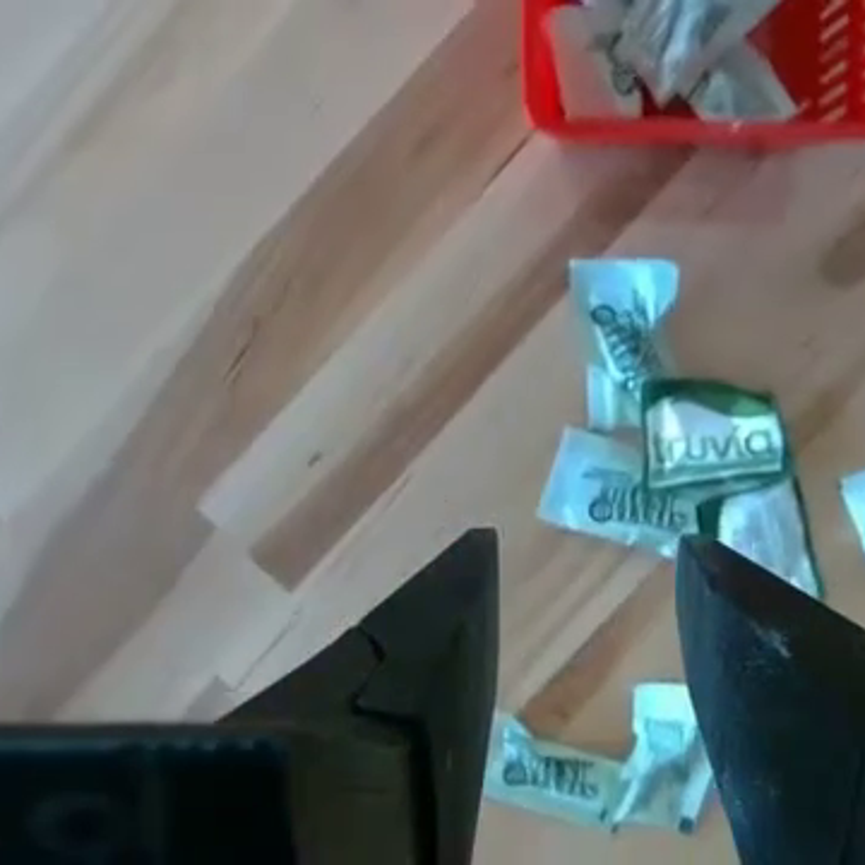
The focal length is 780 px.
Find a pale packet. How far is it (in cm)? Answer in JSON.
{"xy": [599, 503], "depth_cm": 27.1}
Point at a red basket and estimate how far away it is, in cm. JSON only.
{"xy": [844, 46], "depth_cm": 25.0}
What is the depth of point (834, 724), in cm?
6.5
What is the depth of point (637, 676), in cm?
28.0
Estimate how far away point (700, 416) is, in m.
0.267
